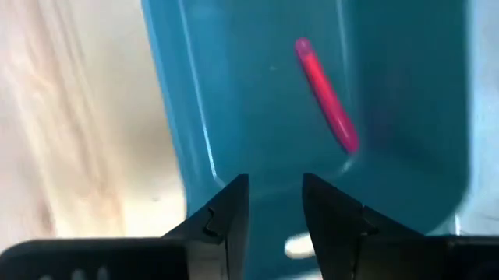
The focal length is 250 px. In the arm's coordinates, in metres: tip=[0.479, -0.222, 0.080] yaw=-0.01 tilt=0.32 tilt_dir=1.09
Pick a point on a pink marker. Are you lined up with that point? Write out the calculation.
Pink marker: at (327, 96)
Where the gripper would land: (252, 157)
Gap right in the image ≈ 0.054 m
Gap up in the image ≈ 0.046 m
Image right, in the arm's axes = (cos(yaw), sin(yaw)) = (cos(-0.01), sin(-0.01)) = (1.000, -0.010)
Image up, in the arm's axes = (-sin(yaw), cos(yaw)) = (0.010, 1.000)
Move = gap right · image right + gap up · image up = 0.054 · (1.000, -0.010) + 0.046 · (0.010, 1.000) = (0.054, 0.045) m
Goal = tip + move = (0.479, -0.222) + (0.054, 0.045) = (0.533, -0.177) m
Distance to move = √(0.054² + 0.045²) = 0.070 m
Lined up (within 0.02 m)? 0.070 ≥ 0.02, so no
